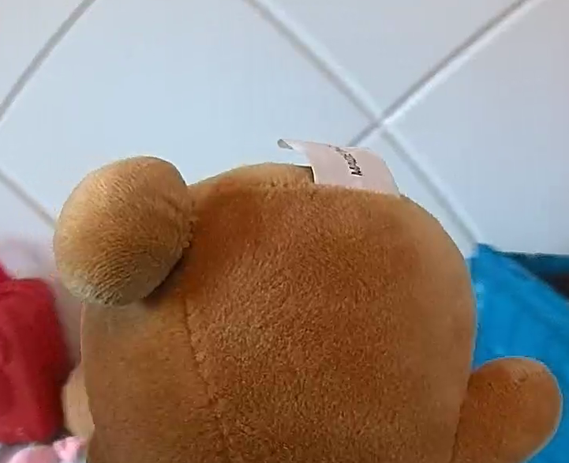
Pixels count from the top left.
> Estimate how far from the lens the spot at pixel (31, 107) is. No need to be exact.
Looks like 62 centimeters.
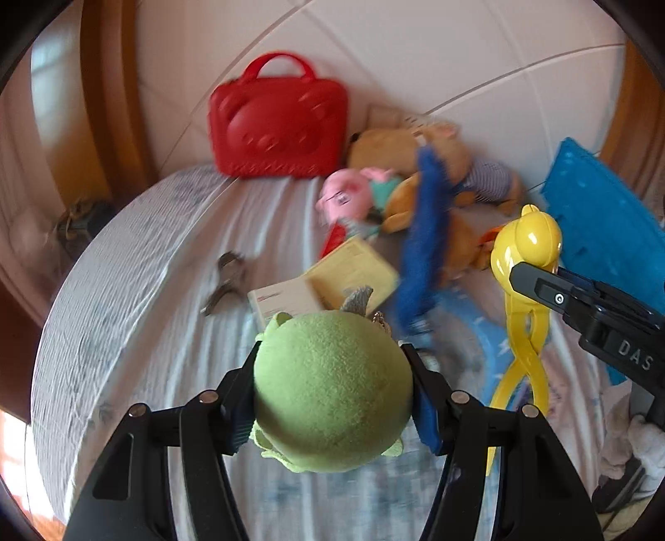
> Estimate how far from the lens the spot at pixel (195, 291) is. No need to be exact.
Looks like 33 centimeters.
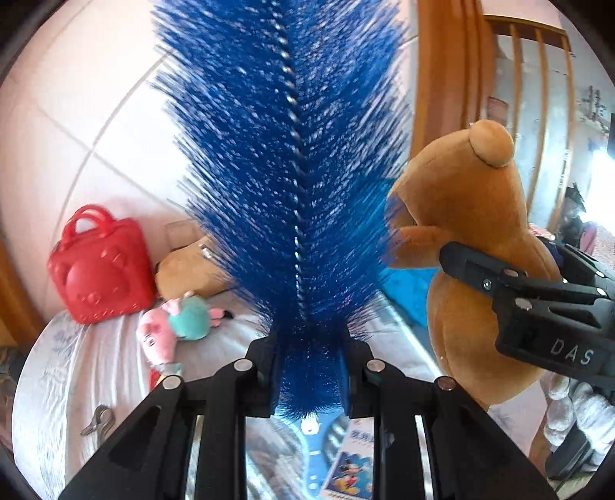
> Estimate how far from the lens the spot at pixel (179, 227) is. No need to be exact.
Looks like 58 centimeters.
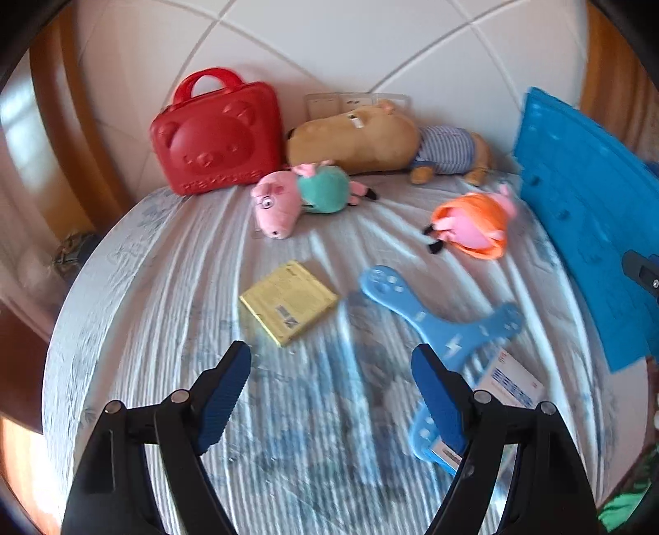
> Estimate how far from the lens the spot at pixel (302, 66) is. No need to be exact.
Looks like 43 centimeters.
